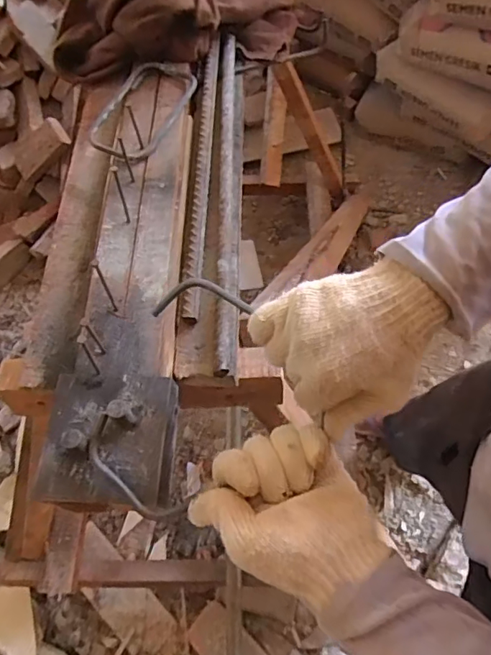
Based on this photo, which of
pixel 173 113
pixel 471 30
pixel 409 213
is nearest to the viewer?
pixel 173 113

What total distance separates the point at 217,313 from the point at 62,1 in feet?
4.539

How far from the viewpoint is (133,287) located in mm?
479

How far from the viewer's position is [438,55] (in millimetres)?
1197

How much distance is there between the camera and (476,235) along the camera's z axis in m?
0.326

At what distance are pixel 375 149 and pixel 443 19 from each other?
0.490 meters

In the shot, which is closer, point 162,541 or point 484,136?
point 162,541

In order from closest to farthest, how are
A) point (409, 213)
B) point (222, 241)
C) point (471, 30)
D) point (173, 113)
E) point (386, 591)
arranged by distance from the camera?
point (386, 591)
point (222, 241)
point (173, 113)
point (471, 30)
point (409, 213)

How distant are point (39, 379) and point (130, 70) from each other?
1.283 feet

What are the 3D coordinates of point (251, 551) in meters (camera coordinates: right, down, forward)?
(0.004, 0.142, 0.331)

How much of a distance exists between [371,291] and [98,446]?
0.789ft

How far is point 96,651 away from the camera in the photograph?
107.8 centimetres

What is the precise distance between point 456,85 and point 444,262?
45.44 inches

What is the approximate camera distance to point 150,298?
0.473m

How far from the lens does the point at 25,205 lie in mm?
1612

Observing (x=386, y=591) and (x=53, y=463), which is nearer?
(x=386, y=591)

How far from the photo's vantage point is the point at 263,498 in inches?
14.51

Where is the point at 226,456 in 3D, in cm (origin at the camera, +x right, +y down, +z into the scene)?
(-1.4, 9.4, 37.7)

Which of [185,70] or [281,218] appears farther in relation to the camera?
[281,218]

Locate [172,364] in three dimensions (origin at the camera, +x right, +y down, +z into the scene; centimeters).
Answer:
(-6.5, 3.3, 45.9)

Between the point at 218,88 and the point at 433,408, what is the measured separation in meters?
0.512

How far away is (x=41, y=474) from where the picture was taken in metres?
0.399

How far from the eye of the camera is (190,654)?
1.076m
